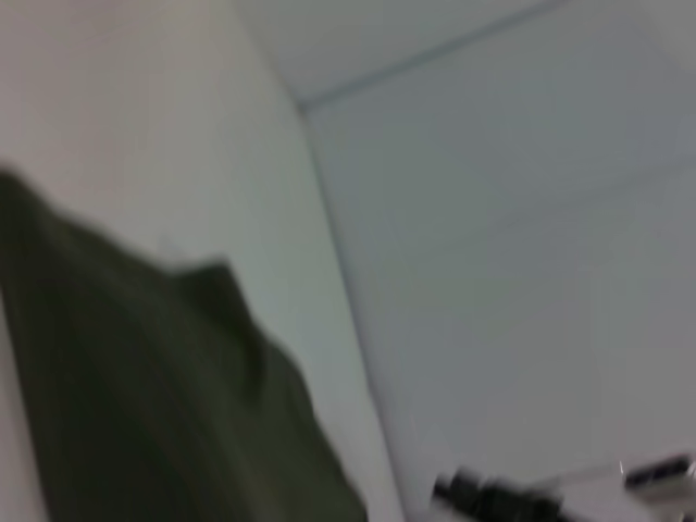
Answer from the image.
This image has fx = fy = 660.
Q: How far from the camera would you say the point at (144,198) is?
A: Approximately 42.9 centimetres
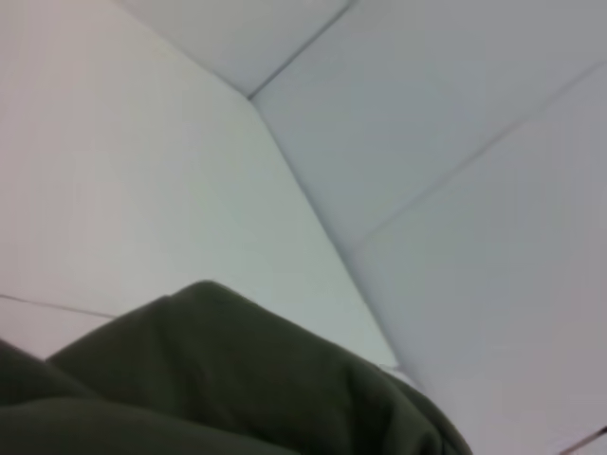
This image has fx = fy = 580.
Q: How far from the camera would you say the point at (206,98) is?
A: Approximately 87.1 centimetres
